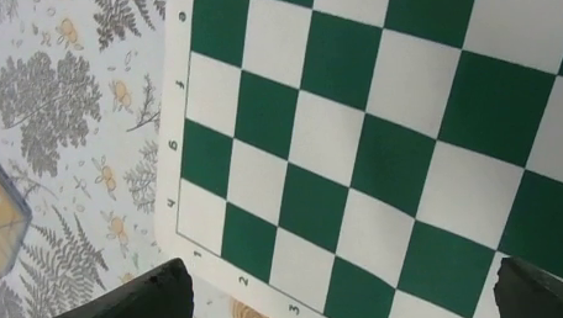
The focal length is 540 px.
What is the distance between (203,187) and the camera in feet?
1.032

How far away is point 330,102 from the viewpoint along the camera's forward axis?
0.816 feet

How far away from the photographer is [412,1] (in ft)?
0.708

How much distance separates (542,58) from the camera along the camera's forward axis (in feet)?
0.616

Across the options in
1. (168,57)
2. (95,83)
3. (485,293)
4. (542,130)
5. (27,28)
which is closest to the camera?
(542,130)

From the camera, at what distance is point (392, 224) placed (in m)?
0.239

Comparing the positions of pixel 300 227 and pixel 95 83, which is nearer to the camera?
pixel 300 227

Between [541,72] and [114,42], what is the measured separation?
0.816 ft

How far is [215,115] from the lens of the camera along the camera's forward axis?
298mm

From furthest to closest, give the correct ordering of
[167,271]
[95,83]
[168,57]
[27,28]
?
[27,28] > [95,83] > [168,57] > [167,271]

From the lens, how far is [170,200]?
335mm

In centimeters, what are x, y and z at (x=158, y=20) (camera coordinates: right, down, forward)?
(-6.6, -7.6, 31.2)

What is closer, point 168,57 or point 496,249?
point 496,249

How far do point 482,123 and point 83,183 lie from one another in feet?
0.947

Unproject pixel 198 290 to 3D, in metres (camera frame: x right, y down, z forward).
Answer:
(-0.051, 0.083, 0.338)

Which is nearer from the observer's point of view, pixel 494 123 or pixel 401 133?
pixel 494 123

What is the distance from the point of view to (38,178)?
42.9 centimetres

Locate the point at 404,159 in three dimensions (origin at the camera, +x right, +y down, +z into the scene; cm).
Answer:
(5.4, 0.0, 23.0)

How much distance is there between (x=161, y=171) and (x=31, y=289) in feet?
0.735

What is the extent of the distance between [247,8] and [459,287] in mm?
166

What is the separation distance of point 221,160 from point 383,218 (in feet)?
0.334

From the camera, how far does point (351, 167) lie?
0.813ft

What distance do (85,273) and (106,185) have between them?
0.085m
